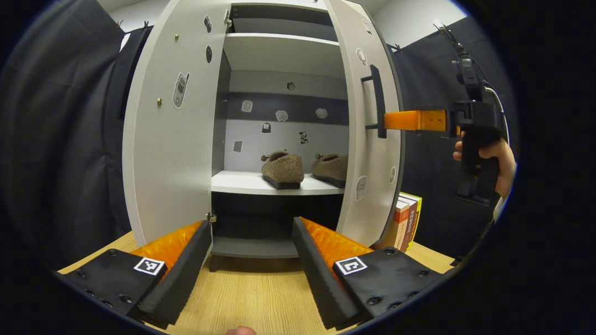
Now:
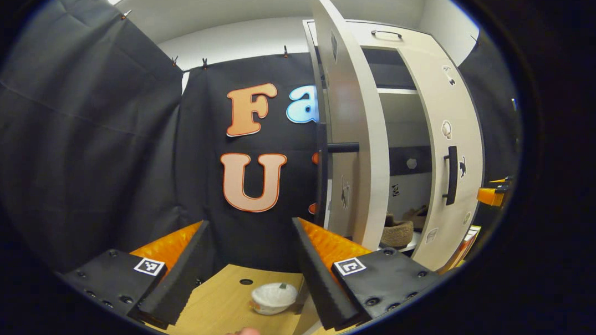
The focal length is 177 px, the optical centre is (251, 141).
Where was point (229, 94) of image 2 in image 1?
hidden
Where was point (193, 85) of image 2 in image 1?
[131, 44]
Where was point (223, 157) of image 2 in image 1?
hidden
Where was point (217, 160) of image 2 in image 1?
hidden
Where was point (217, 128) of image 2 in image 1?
hidden
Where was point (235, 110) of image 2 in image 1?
hidden
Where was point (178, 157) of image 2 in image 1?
[107, 108]
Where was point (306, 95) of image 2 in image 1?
hidden
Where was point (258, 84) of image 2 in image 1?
hidden
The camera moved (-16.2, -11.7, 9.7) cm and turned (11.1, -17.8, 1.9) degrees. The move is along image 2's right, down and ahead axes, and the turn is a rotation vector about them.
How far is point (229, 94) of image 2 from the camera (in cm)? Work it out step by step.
In image 1: hidden, so can't triangulate
Depth ≈ 103.5 cm
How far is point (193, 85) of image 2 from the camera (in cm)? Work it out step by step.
In image 1: (131, 44)
Lens distortion: too large to triangulate
Depth ≈ 109.6 cm
